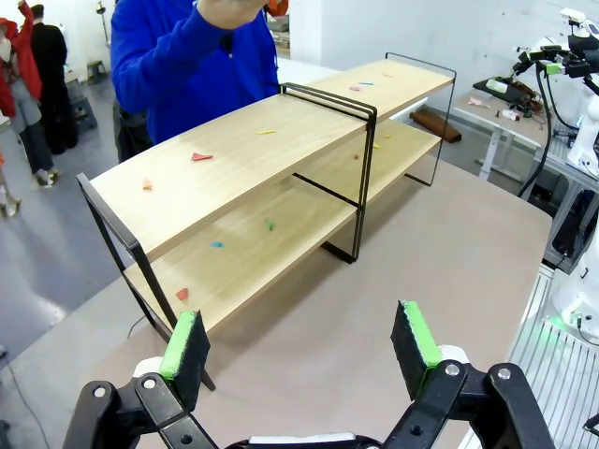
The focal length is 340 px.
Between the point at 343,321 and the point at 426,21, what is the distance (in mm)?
3088

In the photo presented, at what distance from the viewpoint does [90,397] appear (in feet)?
0.247

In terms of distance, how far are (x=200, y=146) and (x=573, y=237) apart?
2.447m

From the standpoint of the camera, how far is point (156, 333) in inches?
23.68

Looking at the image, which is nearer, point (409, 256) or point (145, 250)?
point (145, 250)

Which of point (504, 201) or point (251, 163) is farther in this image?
point (504, 201)

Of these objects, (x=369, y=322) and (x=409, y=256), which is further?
(x=409, y=256)

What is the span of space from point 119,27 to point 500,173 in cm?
308.4

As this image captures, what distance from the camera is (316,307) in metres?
0.669

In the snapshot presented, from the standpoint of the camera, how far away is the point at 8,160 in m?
2.877

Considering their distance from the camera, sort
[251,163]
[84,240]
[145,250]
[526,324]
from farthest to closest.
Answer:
[84,240]
[526,324]
[251,163]
[145,250]

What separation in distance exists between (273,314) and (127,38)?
644 millimetres

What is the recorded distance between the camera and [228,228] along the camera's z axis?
60.1 cm

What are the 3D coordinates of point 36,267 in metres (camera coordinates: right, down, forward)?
(-1.764, 0.258, 1.778)

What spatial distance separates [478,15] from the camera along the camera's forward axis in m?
2.356

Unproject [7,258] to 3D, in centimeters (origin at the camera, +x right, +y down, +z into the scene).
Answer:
(-212.6, 21.2, 181.1)

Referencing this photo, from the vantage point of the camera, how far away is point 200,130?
19.53 inches

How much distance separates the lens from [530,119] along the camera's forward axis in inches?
64.96

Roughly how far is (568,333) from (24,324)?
8.224 feet

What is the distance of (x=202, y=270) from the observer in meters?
0.526

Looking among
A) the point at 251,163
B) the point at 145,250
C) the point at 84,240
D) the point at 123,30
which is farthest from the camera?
the point at 84,240

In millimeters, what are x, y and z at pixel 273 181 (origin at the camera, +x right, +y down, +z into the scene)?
(-32, -59, 413)

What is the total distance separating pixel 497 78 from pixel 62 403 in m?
3.317
